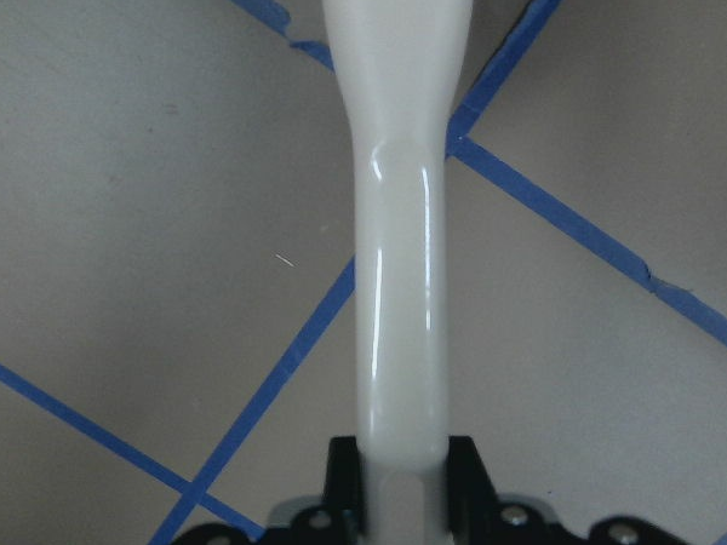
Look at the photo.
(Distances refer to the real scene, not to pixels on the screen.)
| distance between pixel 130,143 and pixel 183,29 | 5.8 centimetres |
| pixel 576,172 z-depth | 23.9 centimetres |
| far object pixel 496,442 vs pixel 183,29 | pixel 496,442 |
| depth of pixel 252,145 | 25.3 centimetres |
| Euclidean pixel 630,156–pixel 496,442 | 15.1 centimetres |
